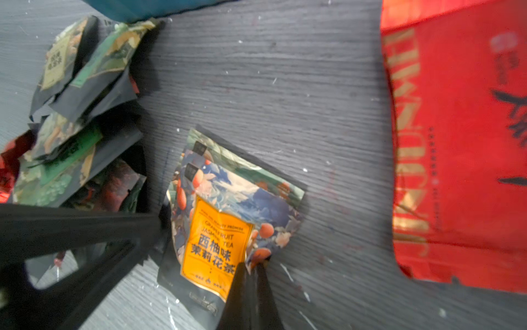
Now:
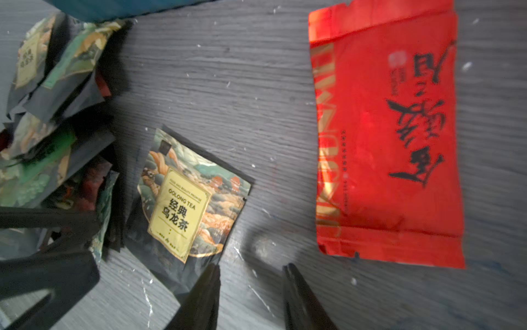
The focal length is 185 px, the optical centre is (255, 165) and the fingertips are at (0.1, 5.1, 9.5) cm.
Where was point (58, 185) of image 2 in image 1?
[80, 186]
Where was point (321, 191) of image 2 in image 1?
[400, 199]
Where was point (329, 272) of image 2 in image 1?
[408, 299]
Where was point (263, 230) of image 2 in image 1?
[317, 245]
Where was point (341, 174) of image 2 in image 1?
[429, 179]
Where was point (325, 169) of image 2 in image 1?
[408, 173]
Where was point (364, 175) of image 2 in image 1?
[463, 180]
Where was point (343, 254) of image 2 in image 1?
[435, 279]
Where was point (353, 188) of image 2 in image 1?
[447, 196]
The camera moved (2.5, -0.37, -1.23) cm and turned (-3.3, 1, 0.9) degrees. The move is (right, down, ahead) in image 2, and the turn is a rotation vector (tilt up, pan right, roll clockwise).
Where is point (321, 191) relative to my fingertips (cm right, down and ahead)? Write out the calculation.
Same point in image 1: (400, 199)
Lens distortion: small
Without the rotation = (400, 199) rotated by (3.3, -1, -0.9) degrees = (394, 186)
Shift in x = 394 − 321 = 73 px
Pixels from centre = 394 − 255 = 139 px
Depth = (focal length × move right − pixels from centre × move ahead) ÷ shift = (185 × 2.5 − 139 × (-1.23)) ÷ 73 = (462.5 − (-170.97)) ÷ 73 = 633.47 ÷ 73 = 8.7 cm
Right of the camera = (x − centre x) × depth ÷ focal length = (321 − 255) × 8.7 ÷ 185 = 3.1 cm
Down from the camera = (y − centre y) × depth ÷ focal length = (191 − 165) × 8.7 ÷ 185 = 1.2 cm
Offset = (right, down, depth) − fingertips = (3.1, 1.2, 8.7) − (0.1, 5.1, 9.5) = (3.0, -3.9, -0.8) cm
Between the fingers? no
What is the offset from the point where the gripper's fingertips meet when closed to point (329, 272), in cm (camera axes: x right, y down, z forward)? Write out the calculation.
Same point in image 1: (408, 299)
Lens distortion: small
Without the rotation = (408, 299) rotated by (3.3, -1, -0.9) degrees = (399, 279)
Shift in x = 399 − 329 = 70 px
Pixels from centre = 399 − 255 = 144 px
Depth = (focal length × move right − pixels from centre × move ahead) ÷ shift = (185 × 2.5 − 144 × (-1.23)) ÷ 70 = (462.5 − (-177.12)) ÷ 70 = 639.62 ÷ 70 = 9.1 cm
Right of the camera ≈ 3.7 cm
Down from the camera ≈ 4.9 cm
Offset = (right, down, depth) − fingertips = (3.7, 4.9, 9.1) − (0.1, 5.1, 9.5) = (3.6, -0.2, -0.4) cm
Between the fingers? maybe
